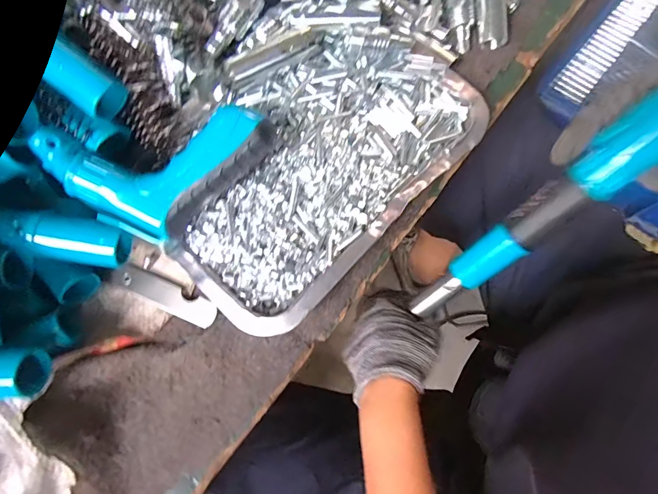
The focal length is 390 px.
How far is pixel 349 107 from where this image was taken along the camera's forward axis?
299mm

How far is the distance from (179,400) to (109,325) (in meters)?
0.081

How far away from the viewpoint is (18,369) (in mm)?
238

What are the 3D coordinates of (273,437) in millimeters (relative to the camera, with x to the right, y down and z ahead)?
(-52, 177, 365)

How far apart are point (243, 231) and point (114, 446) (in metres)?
0.175

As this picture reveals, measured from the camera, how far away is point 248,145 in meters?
0.257

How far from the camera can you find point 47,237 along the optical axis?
0.268m

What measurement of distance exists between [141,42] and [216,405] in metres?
0.267

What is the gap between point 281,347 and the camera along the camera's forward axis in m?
0.290

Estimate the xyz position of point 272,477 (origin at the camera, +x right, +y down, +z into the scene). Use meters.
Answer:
(-0.050, 0.203, 0.345)

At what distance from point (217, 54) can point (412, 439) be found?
0.328 metres

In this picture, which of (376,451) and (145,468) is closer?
(145,468)

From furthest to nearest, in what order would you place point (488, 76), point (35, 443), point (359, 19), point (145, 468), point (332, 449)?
1. point (332, 449)
2. point (488, 76)
3. point (359, 19)
4. point (145, 468)
5. point (35, 443)

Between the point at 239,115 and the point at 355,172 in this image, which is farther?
the point at 355,172

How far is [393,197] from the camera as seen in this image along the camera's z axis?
29.0cm

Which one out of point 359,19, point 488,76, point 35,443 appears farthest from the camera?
point 488,76

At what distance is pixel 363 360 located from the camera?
1.180ft

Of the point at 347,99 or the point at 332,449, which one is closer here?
the point at 347,99

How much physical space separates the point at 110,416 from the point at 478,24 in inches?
16.86

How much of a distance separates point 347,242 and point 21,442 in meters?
0.244

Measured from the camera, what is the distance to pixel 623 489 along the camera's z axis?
0.587 feet

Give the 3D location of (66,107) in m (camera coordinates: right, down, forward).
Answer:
(-0.175, -0.093, 0.261)

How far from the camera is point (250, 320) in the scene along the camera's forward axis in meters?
0.271
